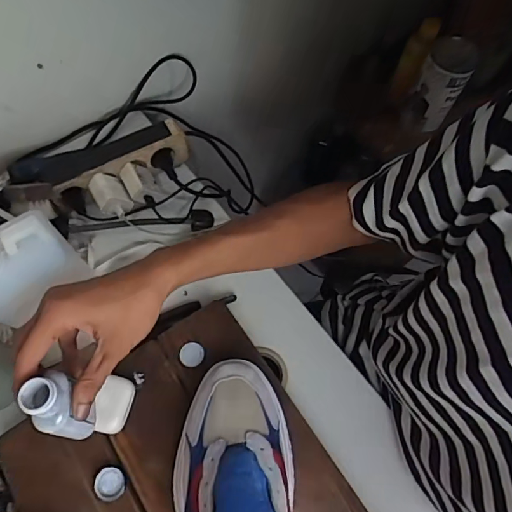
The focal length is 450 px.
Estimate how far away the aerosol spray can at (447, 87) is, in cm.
85.9
